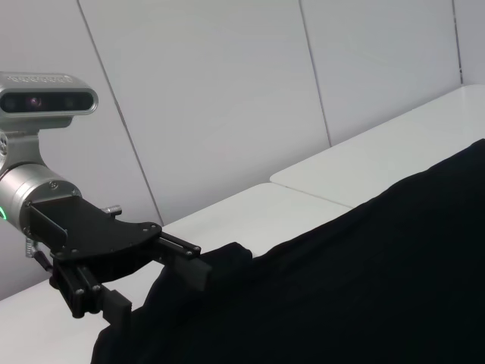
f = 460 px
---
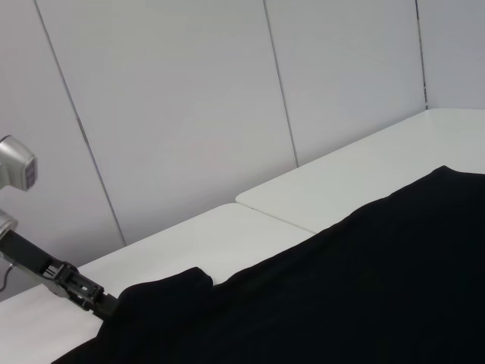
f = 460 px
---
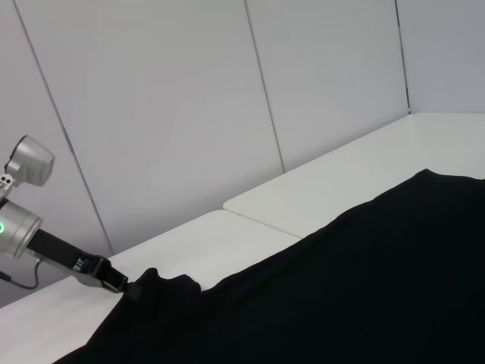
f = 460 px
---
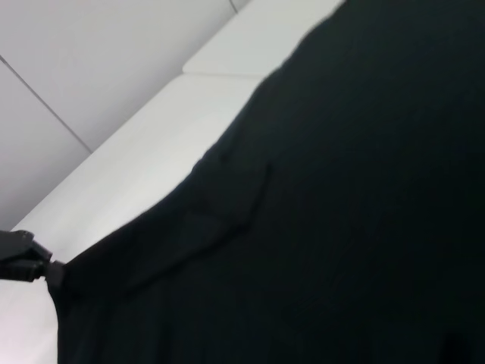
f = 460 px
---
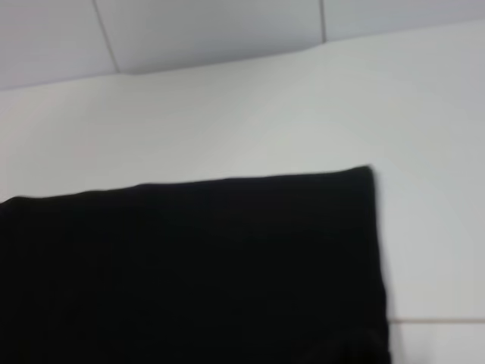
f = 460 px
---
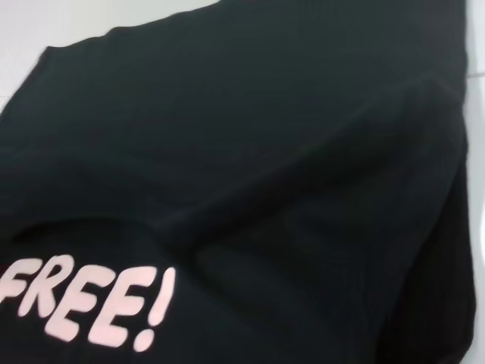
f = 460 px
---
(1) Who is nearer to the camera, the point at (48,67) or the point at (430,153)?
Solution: The point at (430,153) is closer to the camera.
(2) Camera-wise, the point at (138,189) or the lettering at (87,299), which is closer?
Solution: The lettering at (87,299), I think.
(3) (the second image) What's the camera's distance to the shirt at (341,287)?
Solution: Approximately 52.2 centimeters.
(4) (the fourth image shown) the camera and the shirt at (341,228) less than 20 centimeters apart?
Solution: no
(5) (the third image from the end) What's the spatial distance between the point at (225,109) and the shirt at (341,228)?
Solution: Roughly 31.6 centimeters.
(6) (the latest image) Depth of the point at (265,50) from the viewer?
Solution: About 43.2 centimeters from the camera.
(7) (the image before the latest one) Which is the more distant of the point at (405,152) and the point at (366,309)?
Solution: That's the point at (405,152).
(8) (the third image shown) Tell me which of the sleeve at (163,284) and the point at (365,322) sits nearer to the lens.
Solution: The point at (365,322) is nearer the lens.
